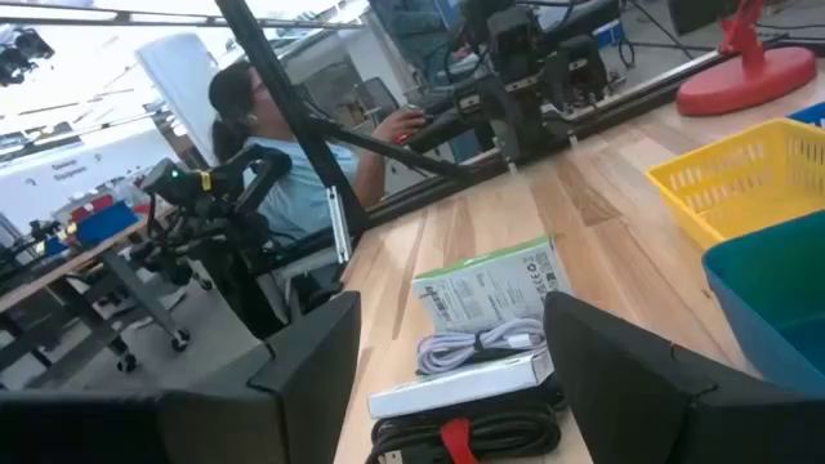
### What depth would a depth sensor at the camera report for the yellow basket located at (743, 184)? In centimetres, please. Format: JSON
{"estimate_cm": 36.7}

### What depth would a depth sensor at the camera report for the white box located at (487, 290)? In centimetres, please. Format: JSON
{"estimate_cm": 33.0}

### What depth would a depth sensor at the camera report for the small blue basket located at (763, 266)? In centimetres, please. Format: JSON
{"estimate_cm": 24.4}

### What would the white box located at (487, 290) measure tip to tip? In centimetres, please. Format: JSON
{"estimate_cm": 11.2}

